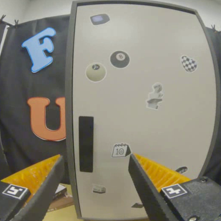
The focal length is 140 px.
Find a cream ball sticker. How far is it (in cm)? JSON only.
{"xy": [96, 72], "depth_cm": 29.4}
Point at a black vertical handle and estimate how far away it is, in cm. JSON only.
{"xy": [86, 143], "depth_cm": 30.7}
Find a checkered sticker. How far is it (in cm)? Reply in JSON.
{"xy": [188, 63], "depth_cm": 25.7}
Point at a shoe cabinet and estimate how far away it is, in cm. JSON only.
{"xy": [143, 114], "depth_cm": 28.4}
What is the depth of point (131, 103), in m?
0.286
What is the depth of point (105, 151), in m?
0.303
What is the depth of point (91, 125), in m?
0.302
